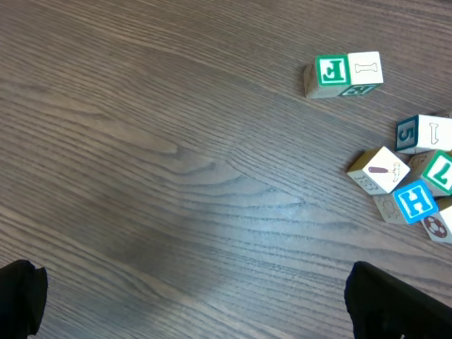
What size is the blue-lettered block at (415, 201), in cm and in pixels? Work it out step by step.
Physical size ≈ 3.0 cm
Endpoints: (407, 185), (423, 217)
Apparent size = √((423 - 407)² + (217 - 185)²) = 36 px
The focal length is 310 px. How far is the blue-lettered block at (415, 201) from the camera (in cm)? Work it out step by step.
Distance from the camera = focal length × physical size / apparent size = 310 × 3.0 / 36 = 25.8 cm
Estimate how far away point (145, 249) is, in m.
0.29
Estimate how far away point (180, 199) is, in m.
0.29
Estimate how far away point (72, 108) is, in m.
0.31
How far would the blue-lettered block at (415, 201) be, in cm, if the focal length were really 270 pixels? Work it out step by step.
Distance from the camera = focal length × physical size / apparent size = 270 × 3.0 / 36 = 22.5 cm
